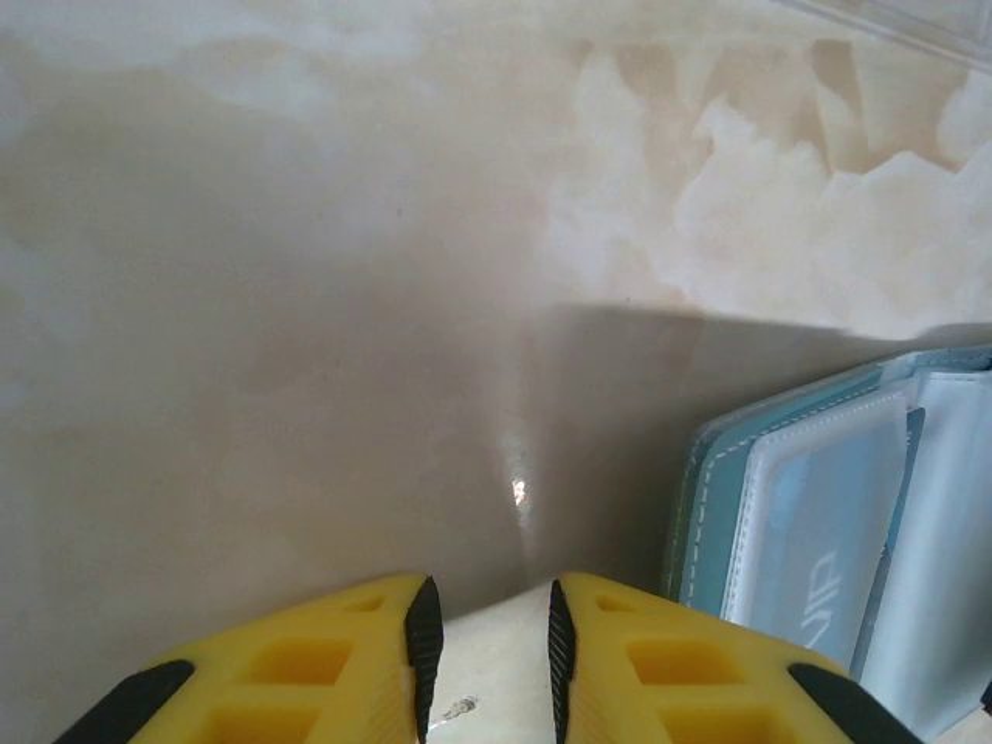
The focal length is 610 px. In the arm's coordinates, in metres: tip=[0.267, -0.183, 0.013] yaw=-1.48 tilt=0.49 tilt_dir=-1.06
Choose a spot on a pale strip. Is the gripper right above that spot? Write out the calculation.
Pale strip: at (473, 701)
Going straight down, the gripper lands at: (484, 591)
Gap right in the picture ≈ -0.002 m
Gap up in the picture ≈ -0.021 m
Picture right, in the arm's axes = (cos(yaw), sin(yaw)) = (cos(-1.48), sin(-1.48)) = (0.091, -0.996)
Picture up, in the arm's axes = (-sin(yaw), cos(yaw)) = (0.996, 0.091)
Move = gap right * picture right + gap up * picture up = -0.002 * (0.091, -0.996) + (-0.021) * (0.996, 0.091) = (-0.021, 0.000) m
New position = tip + move = (0.267, -0.183) + (-0.021, 0.000) = (0.246, -0.183) m
Distance to move = sqrt((-0.021)^2 + 0.000^2) = 0.021 m
Lined up (within 0.02 m)? 0.021 >= 0.02, so no
